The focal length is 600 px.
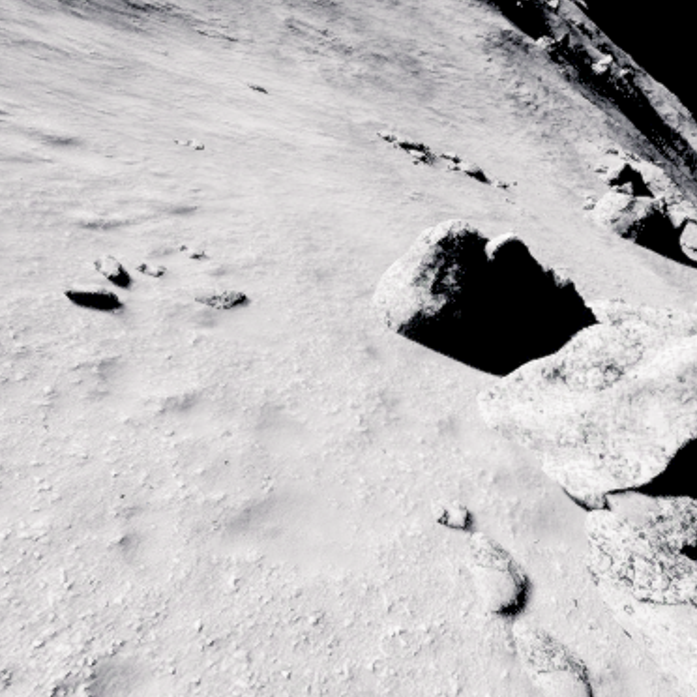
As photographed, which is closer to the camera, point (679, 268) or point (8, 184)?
point (8, 184)

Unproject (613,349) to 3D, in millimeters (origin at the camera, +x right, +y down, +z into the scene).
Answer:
(4712, 18, 10500)

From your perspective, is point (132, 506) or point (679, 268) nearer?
point (132, 506)

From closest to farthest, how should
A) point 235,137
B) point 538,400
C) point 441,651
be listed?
point 441,651, point 538,400, point 235,137

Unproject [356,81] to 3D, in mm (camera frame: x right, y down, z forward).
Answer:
(608, -17622, 39877)

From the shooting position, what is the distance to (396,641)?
241 inches

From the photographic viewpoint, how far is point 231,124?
20.6 meters

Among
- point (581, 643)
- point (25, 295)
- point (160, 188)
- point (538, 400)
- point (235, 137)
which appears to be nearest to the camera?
point (581, 643)

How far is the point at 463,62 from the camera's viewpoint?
205ft

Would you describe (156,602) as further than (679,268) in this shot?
No

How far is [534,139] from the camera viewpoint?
53.7m

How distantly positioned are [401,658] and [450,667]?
532 mm

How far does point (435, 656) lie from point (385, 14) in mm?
65708

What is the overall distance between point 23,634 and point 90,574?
74cm

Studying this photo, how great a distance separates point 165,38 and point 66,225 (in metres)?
19.9

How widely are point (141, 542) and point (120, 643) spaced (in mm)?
1083

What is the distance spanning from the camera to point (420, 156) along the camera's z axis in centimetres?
2760

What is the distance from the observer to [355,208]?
17803mm

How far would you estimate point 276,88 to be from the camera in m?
28.7

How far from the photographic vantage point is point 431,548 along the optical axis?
732 centimetres

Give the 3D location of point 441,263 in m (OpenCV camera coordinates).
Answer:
(1.77, -1.61, 11.34)

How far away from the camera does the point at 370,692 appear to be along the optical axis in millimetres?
5594

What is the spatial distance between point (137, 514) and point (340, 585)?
2303 mm
